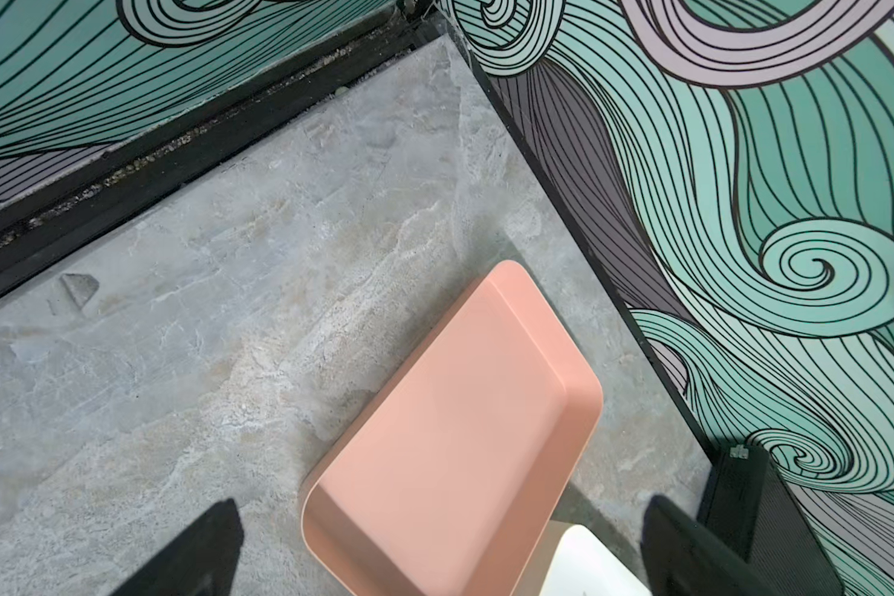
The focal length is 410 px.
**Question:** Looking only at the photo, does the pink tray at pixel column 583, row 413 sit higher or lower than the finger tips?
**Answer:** higher

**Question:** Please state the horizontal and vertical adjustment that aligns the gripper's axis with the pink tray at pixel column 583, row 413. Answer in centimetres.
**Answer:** right by 14.8; down by 21.6

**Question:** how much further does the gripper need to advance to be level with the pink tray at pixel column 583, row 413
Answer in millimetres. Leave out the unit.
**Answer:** 255

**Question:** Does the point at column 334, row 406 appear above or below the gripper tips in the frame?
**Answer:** above

